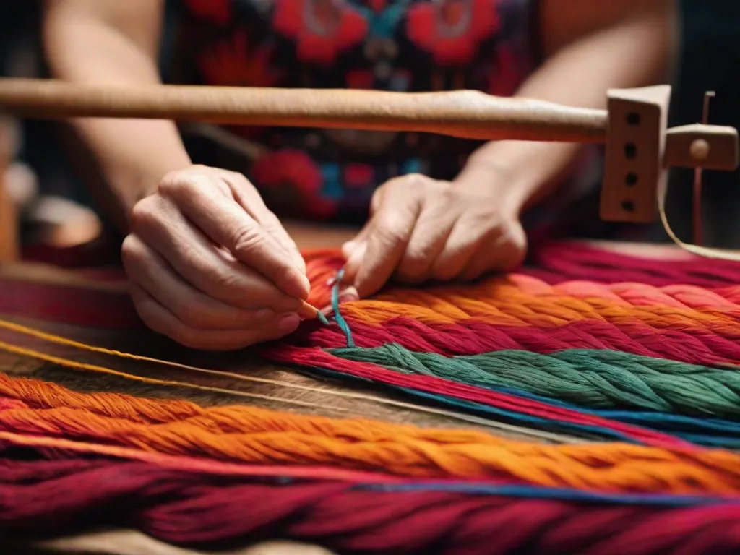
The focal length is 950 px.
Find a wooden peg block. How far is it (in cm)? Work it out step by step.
Position in the image: (635, 153)
Endpoints: (626, 221), (642, 88)
Apparent span = √((642 - 626)² + (221 - 88)²) = 134 px
Real span ≈ 7.5 cm
Depth = focal length · real span / apparent span = 950 · 7.5 / 134 = 53.2 cm
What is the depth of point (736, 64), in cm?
62.3
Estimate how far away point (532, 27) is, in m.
0.704
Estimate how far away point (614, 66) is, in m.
0.686
